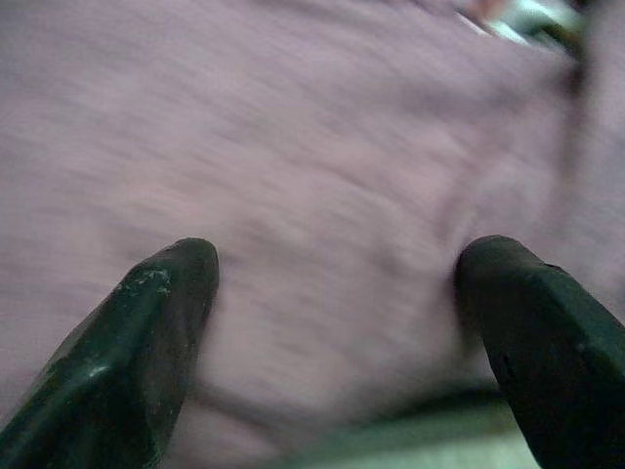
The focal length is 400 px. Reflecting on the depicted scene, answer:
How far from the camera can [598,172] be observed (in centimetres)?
10.7

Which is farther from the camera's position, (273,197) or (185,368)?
(273,197)

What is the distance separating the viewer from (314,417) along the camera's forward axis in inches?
3.66

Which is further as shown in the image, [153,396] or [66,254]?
[66,254]

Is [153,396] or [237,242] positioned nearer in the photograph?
[153,396]

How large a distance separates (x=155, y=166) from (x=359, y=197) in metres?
0.06

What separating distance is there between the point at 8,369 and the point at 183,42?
105mm

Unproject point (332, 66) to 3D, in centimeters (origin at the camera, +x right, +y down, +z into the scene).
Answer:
(0.5, -5.4, 12.6)

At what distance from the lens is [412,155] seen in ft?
0.37

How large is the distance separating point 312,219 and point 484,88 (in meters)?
0.07

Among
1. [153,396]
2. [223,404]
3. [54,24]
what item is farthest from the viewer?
[54,24]

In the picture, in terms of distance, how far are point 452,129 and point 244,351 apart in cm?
8.7

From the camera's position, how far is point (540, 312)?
0.07 meters

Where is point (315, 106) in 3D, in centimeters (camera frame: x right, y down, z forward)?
(0.0, -3.9, 12.1)

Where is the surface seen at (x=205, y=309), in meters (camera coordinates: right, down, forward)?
(-0.026, 0.017, 0.092)

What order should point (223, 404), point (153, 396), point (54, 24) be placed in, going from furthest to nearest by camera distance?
point (54, 24)
point (223, 404)
point (153, 396)

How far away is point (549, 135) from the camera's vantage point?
0.12 metres

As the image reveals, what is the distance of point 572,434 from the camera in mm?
62

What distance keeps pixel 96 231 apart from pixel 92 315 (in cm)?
4.0

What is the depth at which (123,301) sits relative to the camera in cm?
6.5

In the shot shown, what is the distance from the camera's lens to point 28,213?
0.10 metres

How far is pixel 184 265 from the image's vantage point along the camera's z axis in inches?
3.15

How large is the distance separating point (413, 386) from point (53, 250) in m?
0.10
